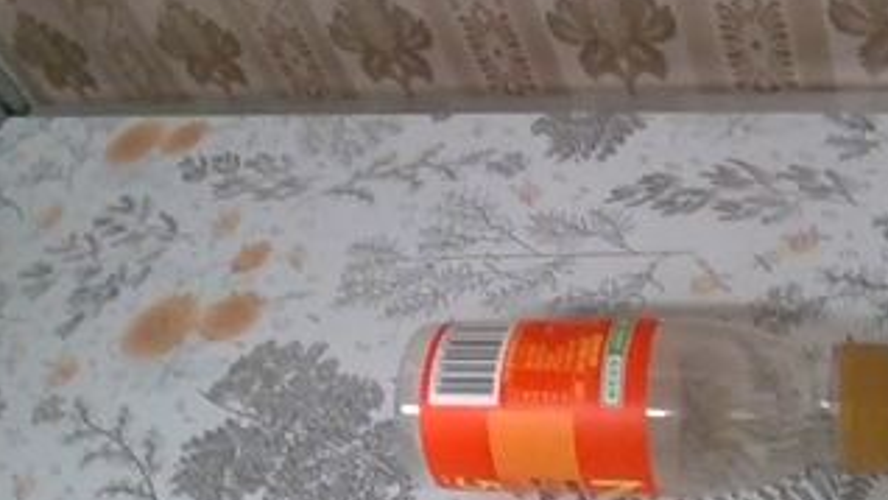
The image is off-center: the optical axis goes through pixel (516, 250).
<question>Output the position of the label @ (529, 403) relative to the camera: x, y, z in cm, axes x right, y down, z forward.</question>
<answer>0.4, 4.8, 34.6</answer>
